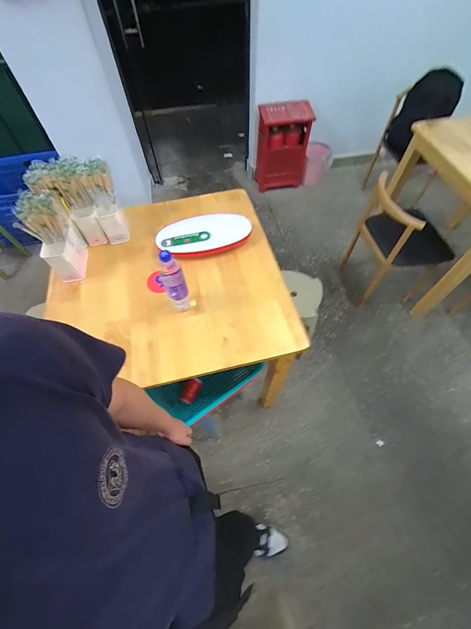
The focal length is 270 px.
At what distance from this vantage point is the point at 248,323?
0.847 metres

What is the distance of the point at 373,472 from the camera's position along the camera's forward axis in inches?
49.27

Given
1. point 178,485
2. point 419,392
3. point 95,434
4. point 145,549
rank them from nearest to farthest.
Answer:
point 95,434, point 145,549, point 178,485, point 419,392

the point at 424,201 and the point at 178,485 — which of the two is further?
the point at 424,201

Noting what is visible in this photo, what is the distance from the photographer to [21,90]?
66.70 inches

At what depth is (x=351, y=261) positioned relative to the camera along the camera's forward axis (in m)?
1.842

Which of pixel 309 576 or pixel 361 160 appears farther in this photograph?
pixel 361 160

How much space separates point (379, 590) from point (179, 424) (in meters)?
1.117

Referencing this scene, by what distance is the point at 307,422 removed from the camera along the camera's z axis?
53.77 inches

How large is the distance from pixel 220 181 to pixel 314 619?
8.795ft

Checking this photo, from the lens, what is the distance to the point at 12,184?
5.997 ft

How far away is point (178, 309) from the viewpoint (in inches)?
33.97

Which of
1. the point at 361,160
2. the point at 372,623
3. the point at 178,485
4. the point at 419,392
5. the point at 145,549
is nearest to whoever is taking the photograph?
the point at 145,549

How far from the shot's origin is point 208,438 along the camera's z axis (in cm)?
133.3

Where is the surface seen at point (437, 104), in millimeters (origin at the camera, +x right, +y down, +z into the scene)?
(1237, -1280, 1703)

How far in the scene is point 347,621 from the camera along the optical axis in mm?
996

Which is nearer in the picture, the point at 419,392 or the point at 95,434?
the point at 95,434

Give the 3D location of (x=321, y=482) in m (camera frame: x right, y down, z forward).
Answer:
(0.393, 0.767, 1.241)

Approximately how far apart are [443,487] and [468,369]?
0.651 meters

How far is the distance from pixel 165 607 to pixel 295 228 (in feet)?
6.959

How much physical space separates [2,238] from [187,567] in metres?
2.359

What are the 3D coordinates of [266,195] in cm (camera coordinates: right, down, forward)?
(25.3, -97.9, 227.9)

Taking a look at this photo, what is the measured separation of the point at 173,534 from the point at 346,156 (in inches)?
110.66
